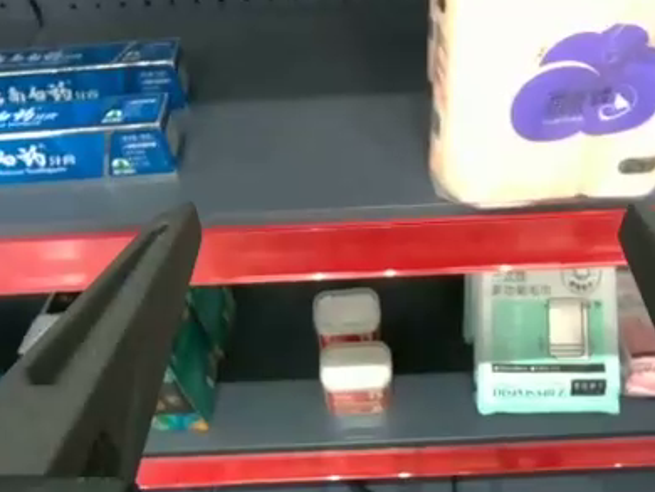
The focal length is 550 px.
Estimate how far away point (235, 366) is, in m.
0.713
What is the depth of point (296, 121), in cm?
42.7
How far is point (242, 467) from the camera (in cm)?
64.1
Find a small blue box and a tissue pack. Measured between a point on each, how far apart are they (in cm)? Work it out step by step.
Small blue box: pixel (0, 78), depth: about 40.7 cm
Tissue pack: pixel (543, 326), depth: about 67.2 cm
Difference in the image plane: about 53.2 cm
Depth difference = 67.2 - 40.7 = 26.5 cm
Distance = sqrt(difference in the image plane^2 + depth difference^2) = sqrt(53.2^2 + 26.5^2) = 59.4 cm
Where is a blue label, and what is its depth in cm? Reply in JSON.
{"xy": [595, 93], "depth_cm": 30.5}
